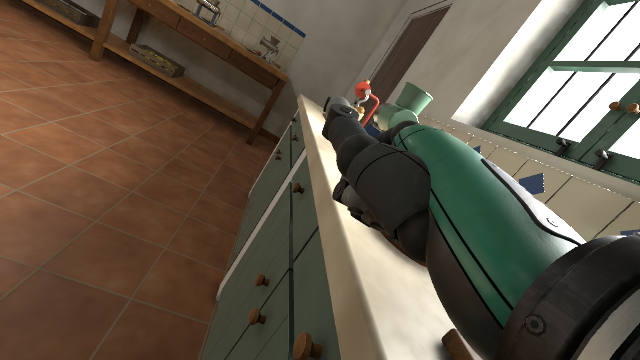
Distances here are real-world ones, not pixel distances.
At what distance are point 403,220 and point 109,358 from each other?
1120 millimetres

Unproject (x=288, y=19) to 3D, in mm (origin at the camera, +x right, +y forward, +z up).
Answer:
(-367, 3239, 1868)

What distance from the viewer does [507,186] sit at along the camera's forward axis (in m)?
0.088

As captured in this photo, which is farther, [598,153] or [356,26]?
[356,26]

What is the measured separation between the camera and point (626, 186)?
0.662 m

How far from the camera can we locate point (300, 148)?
3.726ft

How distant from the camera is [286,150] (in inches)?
57.77

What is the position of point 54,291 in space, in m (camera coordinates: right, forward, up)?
(-0.859, 0.901, -0.361)

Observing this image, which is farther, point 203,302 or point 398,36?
point 398,36

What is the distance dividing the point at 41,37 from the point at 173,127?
4.701 ft

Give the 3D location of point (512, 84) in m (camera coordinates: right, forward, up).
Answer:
(0.943, 1.363, 0.468)

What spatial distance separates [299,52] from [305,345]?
138.94 inches

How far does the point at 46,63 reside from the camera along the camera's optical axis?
2.122m

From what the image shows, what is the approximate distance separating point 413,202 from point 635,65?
1384mm

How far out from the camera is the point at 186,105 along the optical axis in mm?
3083

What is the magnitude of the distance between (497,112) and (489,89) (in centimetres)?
12.1

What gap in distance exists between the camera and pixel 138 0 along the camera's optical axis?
99.54 inches

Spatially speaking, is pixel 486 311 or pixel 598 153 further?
pixel 598 153

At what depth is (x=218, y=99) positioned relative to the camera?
3256 mm

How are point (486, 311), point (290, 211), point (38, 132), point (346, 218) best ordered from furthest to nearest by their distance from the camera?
point (38, 132) > point (290, 211) > point (346, 218) > point (486, 311)

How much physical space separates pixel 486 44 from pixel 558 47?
0.987ft

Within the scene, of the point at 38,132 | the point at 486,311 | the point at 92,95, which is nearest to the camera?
the point at 486,311

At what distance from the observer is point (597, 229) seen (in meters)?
0.665
